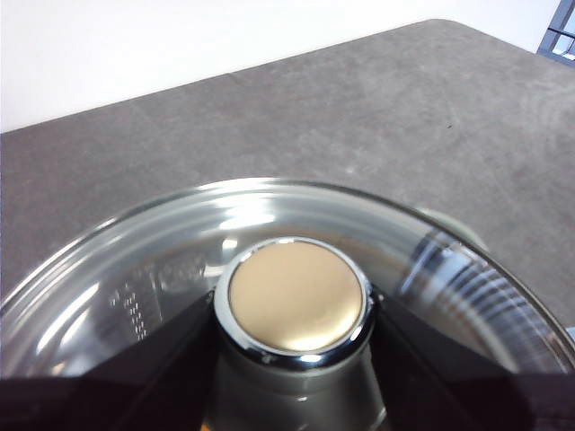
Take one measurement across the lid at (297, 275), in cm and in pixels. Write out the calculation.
Physical size ≈ 19.4 cm
Opposite edges: (26, 278), (509, 274)
Size in pixels = √((509 - 26)² + (278 - 274)²) = 483 px
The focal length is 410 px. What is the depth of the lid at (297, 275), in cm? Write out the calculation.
Distance = focal length × physical size / size in pixels = 410 × 19.4 / 483 = 16.5 cm
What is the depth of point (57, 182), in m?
0.431
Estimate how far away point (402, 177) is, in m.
0.483
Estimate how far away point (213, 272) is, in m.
0.188
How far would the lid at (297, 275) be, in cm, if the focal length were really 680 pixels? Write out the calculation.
Distance = focal length × physical size / size in pixels = 680 × 19.4 / 483 = 27.3 cm
